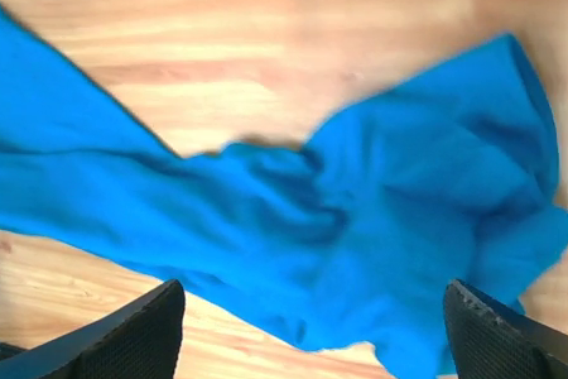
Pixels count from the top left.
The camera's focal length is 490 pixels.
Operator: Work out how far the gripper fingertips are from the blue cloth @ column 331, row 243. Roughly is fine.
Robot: 5 inches
